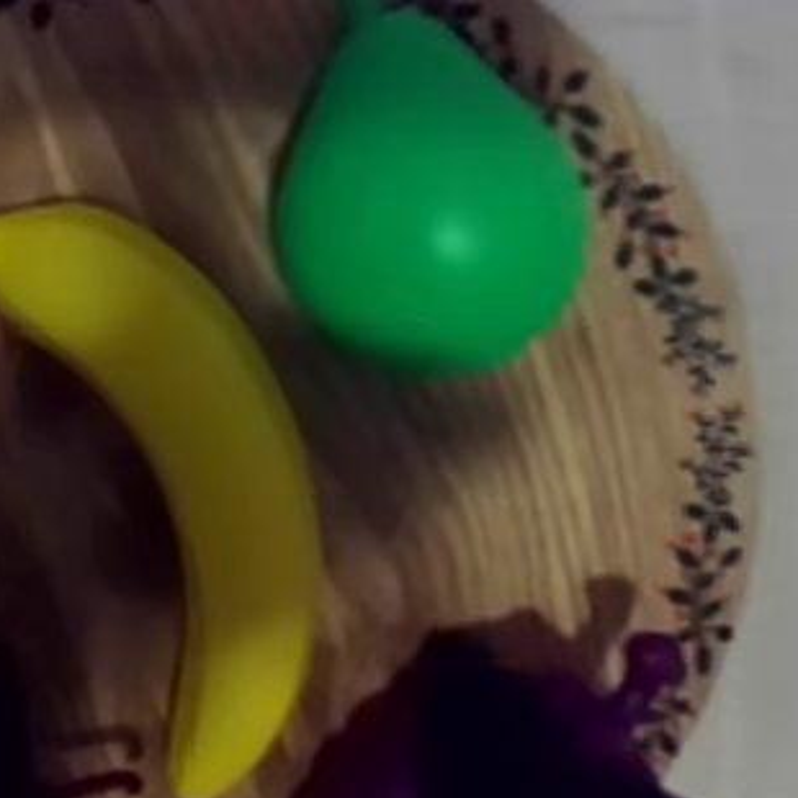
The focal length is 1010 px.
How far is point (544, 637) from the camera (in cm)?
25.5
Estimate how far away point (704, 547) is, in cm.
25.5
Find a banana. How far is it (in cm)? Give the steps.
Location: (101, 294)
Endpoints: (27, 210), (289, 706)
Apparent span = sqrt((289 - 27)**2 + (706 - 210)**2) = 561 px
True span ~ 12.0 cm
Distance from the camera = focal length * true span / apparent span = 1010 * 12.0 / 561 = 21.6 cm
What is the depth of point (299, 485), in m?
0.209
